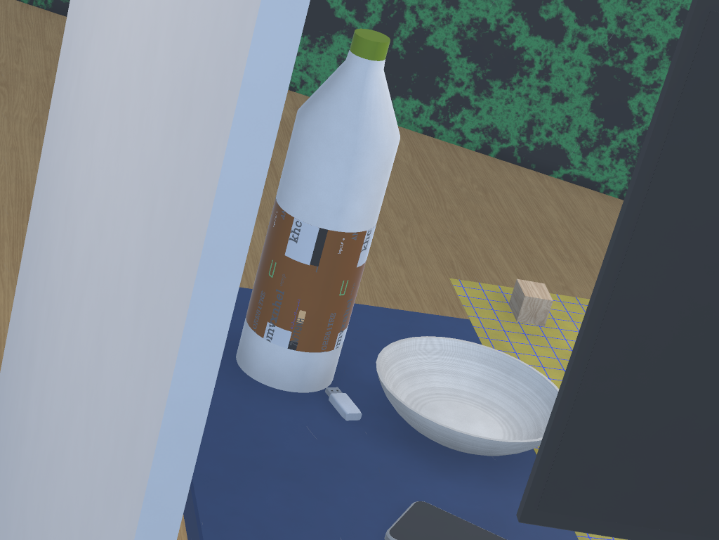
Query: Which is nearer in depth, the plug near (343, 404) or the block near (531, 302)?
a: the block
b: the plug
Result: b
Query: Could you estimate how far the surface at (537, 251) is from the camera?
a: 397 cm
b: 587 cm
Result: a
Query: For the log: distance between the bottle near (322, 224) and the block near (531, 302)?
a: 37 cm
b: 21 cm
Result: a
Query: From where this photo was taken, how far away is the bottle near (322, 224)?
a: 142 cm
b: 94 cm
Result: a
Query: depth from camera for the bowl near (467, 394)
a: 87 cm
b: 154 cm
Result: b
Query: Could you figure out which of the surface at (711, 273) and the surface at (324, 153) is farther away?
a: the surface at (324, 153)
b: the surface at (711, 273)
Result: a
